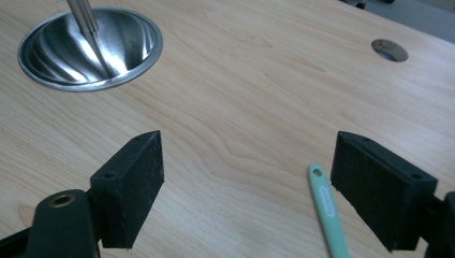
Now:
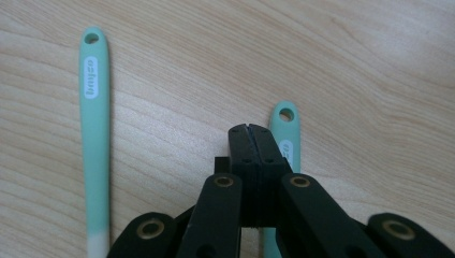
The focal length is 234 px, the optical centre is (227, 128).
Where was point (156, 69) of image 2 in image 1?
hidden
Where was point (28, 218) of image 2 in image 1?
out of view
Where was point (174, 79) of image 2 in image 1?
hidden
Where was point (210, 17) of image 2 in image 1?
hidden
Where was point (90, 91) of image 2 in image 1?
[330, 212]
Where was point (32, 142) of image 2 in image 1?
[292, 245]
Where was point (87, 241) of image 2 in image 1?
out of view
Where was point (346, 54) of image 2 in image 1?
out of view
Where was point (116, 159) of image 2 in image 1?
out of view
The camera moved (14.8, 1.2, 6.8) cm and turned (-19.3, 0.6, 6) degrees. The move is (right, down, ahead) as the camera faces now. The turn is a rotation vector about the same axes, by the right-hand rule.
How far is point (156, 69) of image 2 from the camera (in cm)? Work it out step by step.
Match in image 1: hidden, so can't triangulate
Estimated depth ≈ 13.1 cm
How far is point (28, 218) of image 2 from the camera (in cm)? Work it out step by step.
Match in image 1: out of view, so can't triangulate
Estimated depth ≈ 10.7 cm
